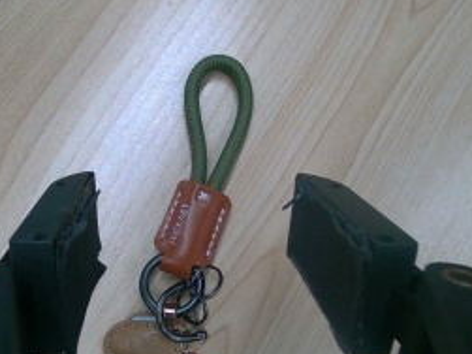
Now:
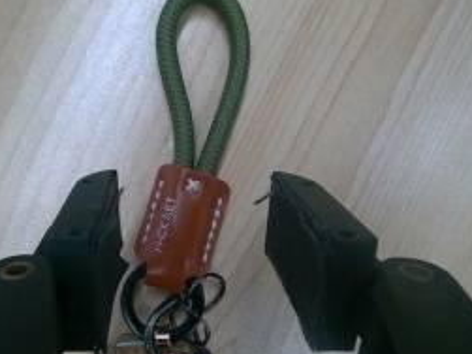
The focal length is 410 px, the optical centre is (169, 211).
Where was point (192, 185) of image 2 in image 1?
[203, 196]
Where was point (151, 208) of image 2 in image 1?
[170, 212]
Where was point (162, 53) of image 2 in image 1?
[188, 101]
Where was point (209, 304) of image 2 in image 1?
[209, 292]
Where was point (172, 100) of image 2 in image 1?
[192, 135]
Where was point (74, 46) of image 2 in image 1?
[124, 92]
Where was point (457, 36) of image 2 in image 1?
[410, 108]
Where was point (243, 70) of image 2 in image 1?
[247, 118]
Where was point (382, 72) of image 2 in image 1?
[352, 129]
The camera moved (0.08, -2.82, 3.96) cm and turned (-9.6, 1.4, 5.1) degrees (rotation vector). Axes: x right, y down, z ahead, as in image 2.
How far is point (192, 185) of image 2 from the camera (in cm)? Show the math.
Same point in image 1: (203, 196)
Lens distortion: small
Without the rotation = (203, 196) rotated by (9.6, -1.4, -5.1) degrees = (189, 124)
Shift in y = 124 - 185 = -61 px
Pixels from centre = 124 - 211 = -87 px
Depth = (focal length * move down - pixels from centre * move ahead) / shift = (410 * (-2.82) - (-87) * 3.96) / (-61) = (-1156.2 - (-344.52)) / (-61) = -811.68 / (-61) = 13.3 cm
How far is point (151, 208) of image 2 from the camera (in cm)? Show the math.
Same point in image 1: (170, 212)
Lens distortion: small
Without the rotation = (170, 212) rotated by (9.6, -1.4, -5.1) degrees = (157, 143)
Shift in y = 143 - 208 = -65 px
Pixels from centre = 143 - 211 = -68 px
Depth = (focal length * move down - pixels from centre * move ahead) / shift = (410 * (-2.82) - (-68) * 3.96) / (-65) = (-1156.2 - (-269.28)) / (-65) = -886.92 / (-65) = 13.6 cm
